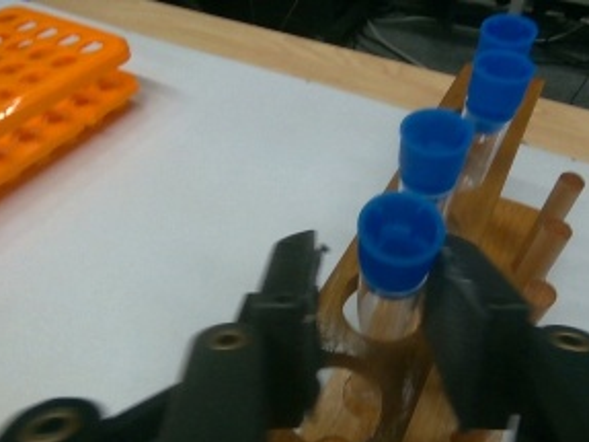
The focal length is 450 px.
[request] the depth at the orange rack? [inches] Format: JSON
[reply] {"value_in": 10.6}
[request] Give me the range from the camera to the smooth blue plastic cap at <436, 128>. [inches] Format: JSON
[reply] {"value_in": 3.5}
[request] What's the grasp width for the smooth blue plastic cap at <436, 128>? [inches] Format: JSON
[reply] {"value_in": 0.5}
